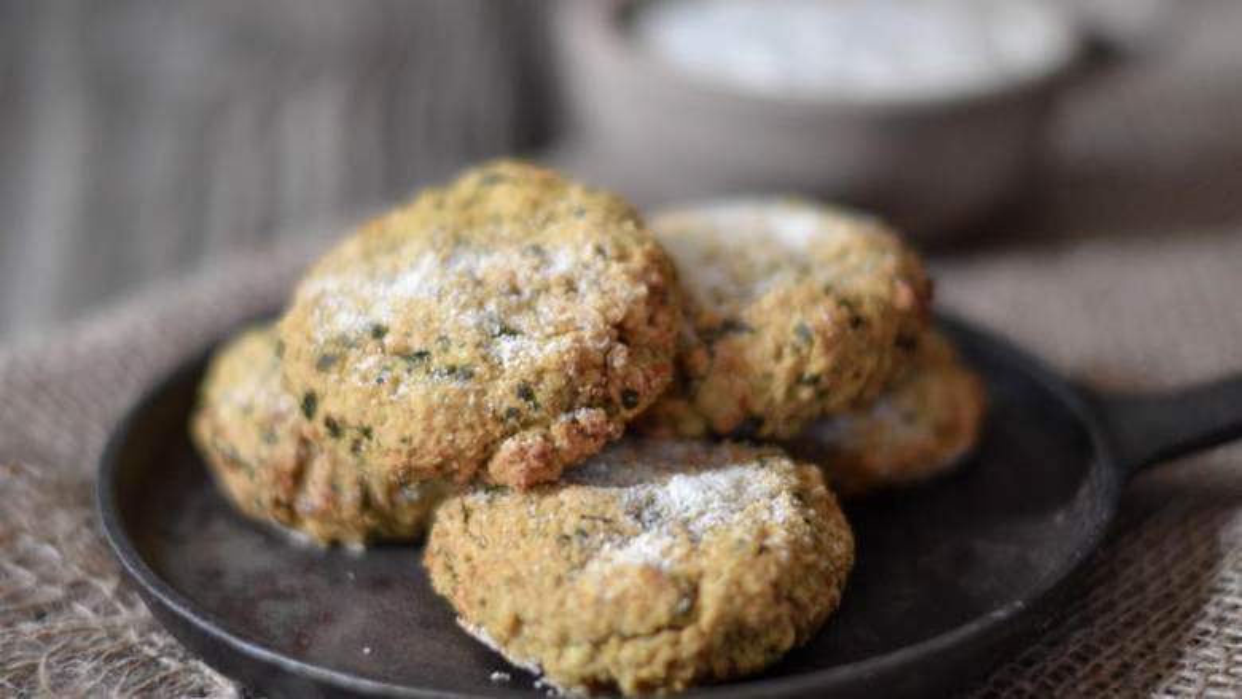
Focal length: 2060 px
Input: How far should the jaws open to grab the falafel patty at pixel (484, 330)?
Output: Approx. 0.062 meters
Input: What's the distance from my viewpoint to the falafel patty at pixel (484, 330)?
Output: Approx. 0.320 meters
